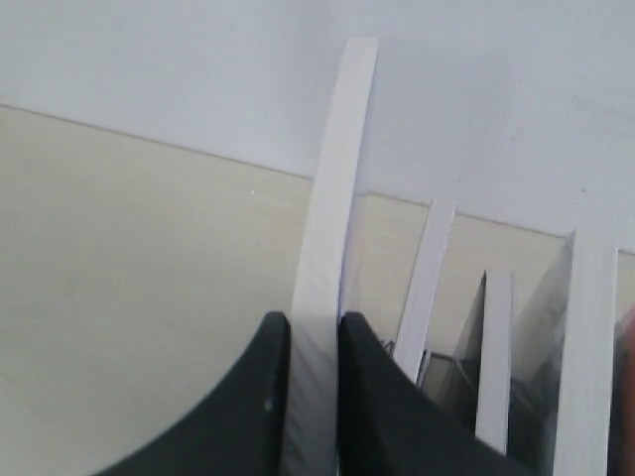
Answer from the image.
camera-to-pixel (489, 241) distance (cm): 45.8
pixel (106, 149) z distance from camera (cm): 58.7
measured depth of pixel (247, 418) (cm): 7.3
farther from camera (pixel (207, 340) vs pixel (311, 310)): pixel (207, 340)
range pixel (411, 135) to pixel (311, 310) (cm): 33.8
